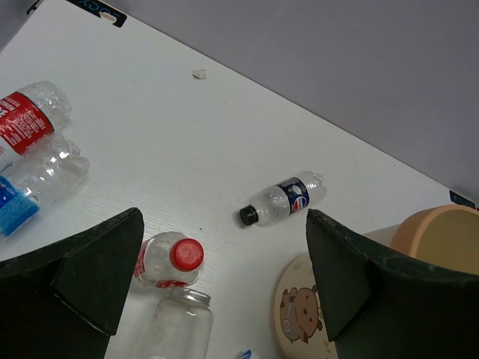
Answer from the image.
If the image is cropped to the columns between its right edge and the red-capped bottle near (169, 259)'s center, is the small black-capped bottle near (283, 202)'s center inside the crop? Format: JSON
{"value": "yes"}

Suppose the wrist-camera picture is spun 180 degrees. Of the unlabelled bottle near (179, 327) or the small black-capped bottle near (283, 202), which ends up closer to the image's top? Format: JSON
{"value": "the unlabelled bottle"}

Moving from the unlabelled bottle near (179, 327) to the small black-capped bottle near (283, 202), does the horizontal pixel coordinate increase? Format: JSON
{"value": "yes"}

Reading the camera's view from left to right, is the gripper reached before the red-capped bottle near (169, 259)? Format: JSON
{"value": "no"}

If a radar at the camera scanned the scene, which of the red-capped bottle near (169, 259) or the small black-capped bottle near (283, 202) would give the longer echo delay? Format: JSON
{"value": "the small black-capped bottle"}

